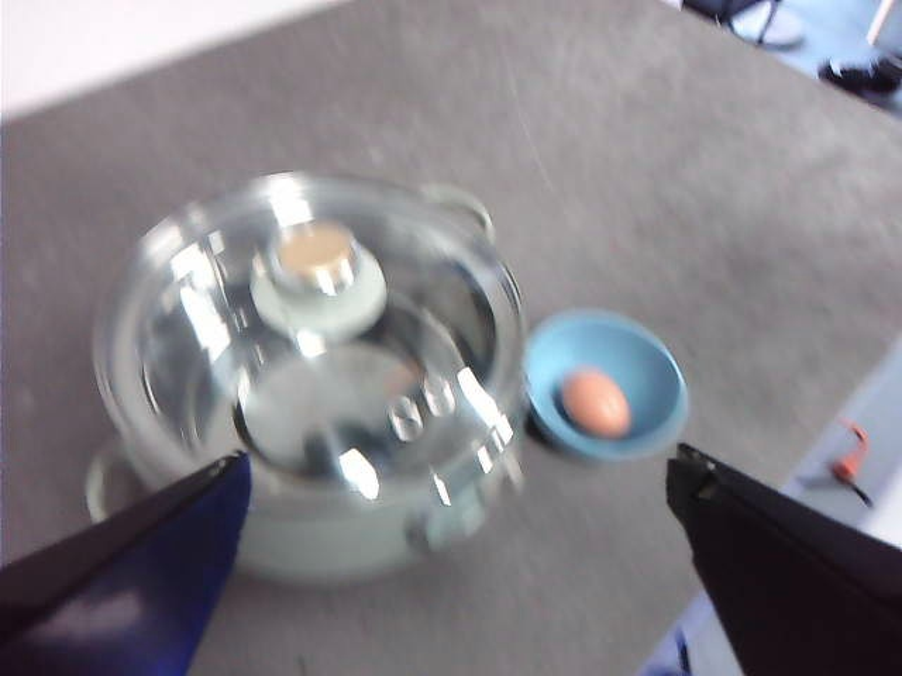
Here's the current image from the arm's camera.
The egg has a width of 4.3 centimeters.
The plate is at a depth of 47.3 centimeters.
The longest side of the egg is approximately 6.1 centimeters.
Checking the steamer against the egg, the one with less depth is the steamer.
